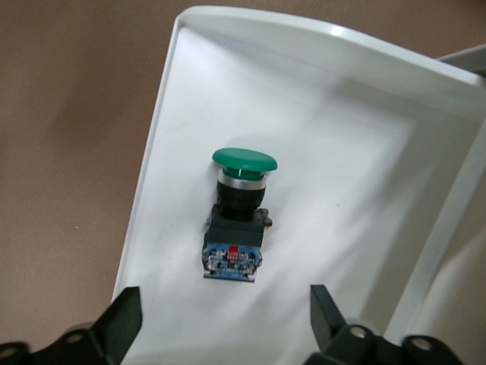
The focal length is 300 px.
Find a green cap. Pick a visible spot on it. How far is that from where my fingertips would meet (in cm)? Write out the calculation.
Where the fingertips would meet: at (225, 290), depth ≈ 16.4 cm
Green cap: at (244, 163), depth ≈ 18.0 cm
Ahead = object depth - fingertip depth = 18.0 - 16.4 = 1.6 cm
Right of the fingertips ≈ 1.0 cm
Down from the fingertips ≈ -7.2 cm
Straight-line distance = sqrt(ahead^2 + right^2 + down^2) = sqrt(1.6^2 + 1.0^2 + (-7.2)^2) = 7.4 cm
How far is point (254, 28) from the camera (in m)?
0.149
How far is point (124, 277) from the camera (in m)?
0.213
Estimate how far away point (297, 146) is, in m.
0.205
